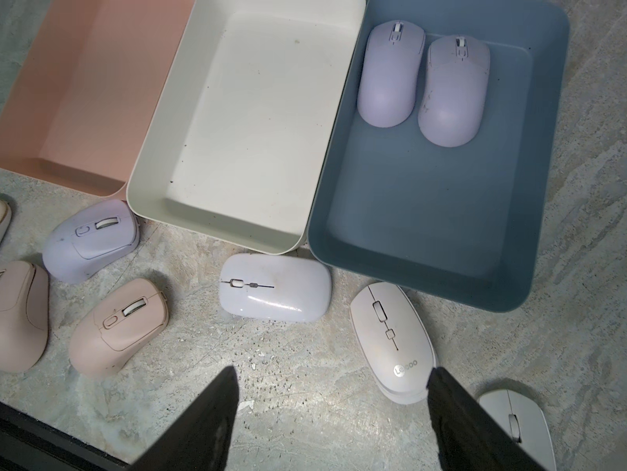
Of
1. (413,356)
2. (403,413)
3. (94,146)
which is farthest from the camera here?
(94,146)

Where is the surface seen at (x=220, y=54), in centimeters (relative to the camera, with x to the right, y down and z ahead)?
(-11.5, -20.9, 33.3)

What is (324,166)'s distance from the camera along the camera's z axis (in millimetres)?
245

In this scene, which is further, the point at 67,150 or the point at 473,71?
the point at 67,150

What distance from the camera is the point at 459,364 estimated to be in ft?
0.777

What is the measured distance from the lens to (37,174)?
0.319 meters

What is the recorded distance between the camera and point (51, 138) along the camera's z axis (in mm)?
354

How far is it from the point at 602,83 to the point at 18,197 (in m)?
0.676

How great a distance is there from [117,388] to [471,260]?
379 millimetres

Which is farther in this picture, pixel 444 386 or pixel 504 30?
pixel 504 30

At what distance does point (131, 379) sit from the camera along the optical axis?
0.286 m

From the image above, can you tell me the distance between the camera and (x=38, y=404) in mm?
299

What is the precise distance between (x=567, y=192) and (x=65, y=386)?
1.796 ft

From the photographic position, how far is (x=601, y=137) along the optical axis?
0.246 m

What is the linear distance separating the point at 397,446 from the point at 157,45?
1.653 feet

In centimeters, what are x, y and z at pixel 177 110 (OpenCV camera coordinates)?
(-15.3, -13.2, 30.7)

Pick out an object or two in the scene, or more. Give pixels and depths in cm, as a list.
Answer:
- slate-blue plastic tray (435, 203): 26.2 cm
- marbled table (618, 244): 22.9 cm

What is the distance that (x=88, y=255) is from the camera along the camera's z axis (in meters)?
0.284
